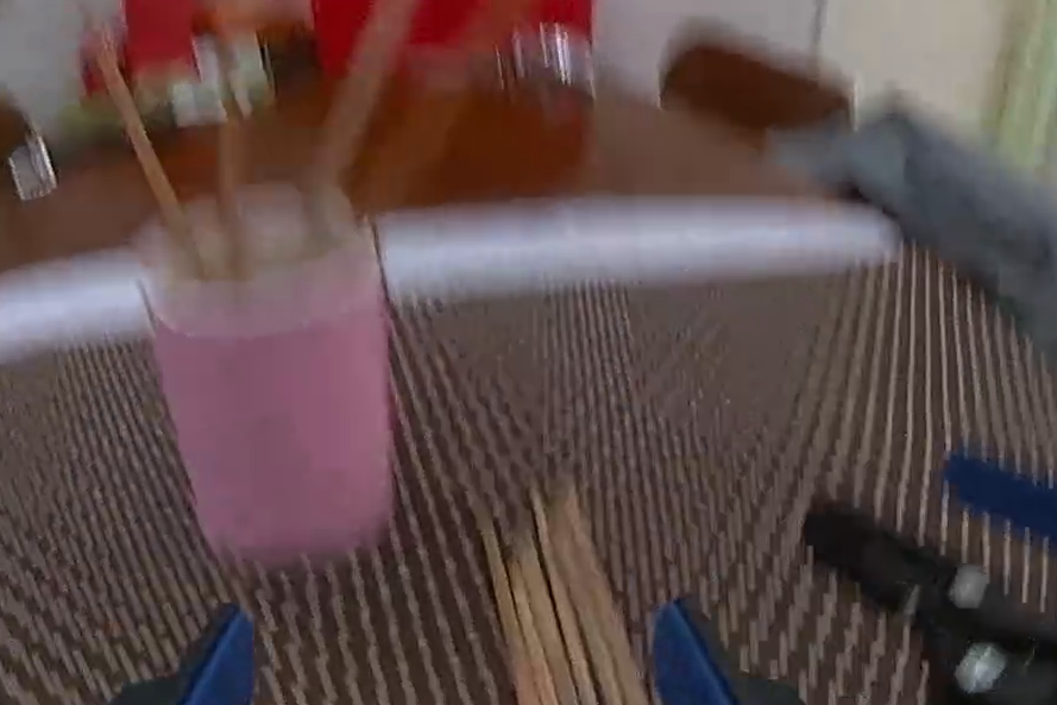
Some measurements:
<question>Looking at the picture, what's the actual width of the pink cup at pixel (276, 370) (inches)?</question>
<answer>3.3 in</answer>
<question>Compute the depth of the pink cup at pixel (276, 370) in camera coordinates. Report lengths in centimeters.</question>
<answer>24.2 cm</answer>
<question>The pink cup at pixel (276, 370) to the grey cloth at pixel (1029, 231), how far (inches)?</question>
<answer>25.7 in</answer>
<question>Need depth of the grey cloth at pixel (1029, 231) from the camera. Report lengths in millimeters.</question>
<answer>491 mm</answer>
